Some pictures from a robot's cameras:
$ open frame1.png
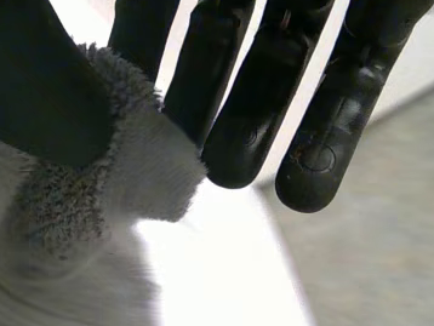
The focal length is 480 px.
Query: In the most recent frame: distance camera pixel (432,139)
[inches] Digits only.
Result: 31.5
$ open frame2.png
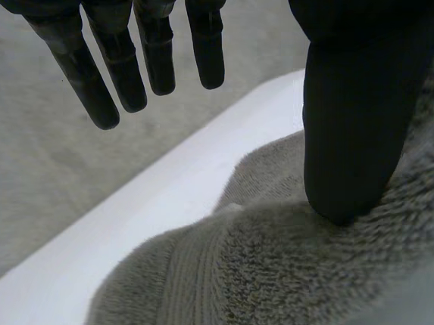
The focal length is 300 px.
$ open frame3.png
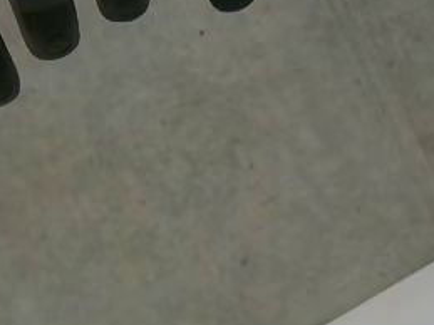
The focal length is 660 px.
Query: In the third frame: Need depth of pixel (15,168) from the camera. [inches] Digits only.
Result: 25.5
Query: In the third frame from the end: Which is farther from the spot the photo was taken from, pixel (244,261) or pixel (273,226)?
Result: pixel (273,226)
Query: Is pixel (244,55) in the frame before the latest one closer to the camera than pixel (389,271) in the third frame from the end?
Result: No
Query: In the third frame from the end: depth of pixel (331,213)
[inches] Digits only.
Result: 32.0
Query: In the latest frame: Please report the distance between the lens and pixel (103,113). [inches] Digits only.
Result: 25.9
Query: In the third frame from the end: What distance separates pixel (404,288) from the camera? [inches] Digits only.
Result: 27.0
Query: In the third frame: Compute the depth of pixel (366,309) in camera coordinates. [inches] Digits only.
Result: 25.4
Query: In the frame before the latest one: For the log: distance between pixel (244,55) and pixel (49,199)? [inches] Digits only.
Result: 25.6
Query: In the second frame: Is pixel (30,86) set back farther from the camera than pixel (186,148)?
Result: No
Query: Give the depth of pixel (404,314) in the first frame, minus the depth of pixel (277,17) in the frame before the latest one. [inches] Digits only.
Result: -13.5
